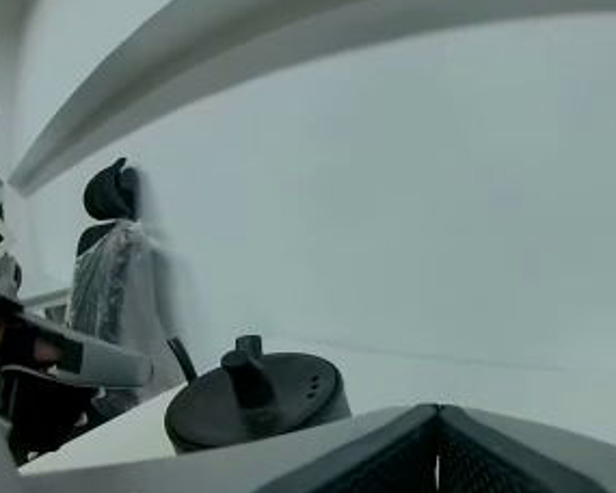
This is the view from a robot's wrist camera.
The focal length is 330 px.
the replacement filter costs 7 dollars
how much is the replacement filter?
7 dollars
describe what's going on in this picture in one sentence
a dark round lidded container sits on a white surface in front of a gripper, with a partly wrapped office chair by a pale wall behind it.
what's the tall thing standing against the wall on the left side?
it looks like an office chair with a headrest.
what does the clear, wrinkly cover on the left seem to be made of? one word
plastic
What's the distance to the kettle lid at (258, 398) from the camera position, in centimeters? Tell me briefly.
Approximately 17.2 cm.
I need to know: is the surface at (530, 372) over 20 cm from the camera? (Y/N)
Y
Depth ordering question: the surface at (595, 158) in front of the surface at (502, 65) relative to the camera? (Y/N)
Y
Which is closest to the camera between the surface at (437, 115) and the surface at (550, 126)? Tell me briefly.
Should be the surface at (550, 126).
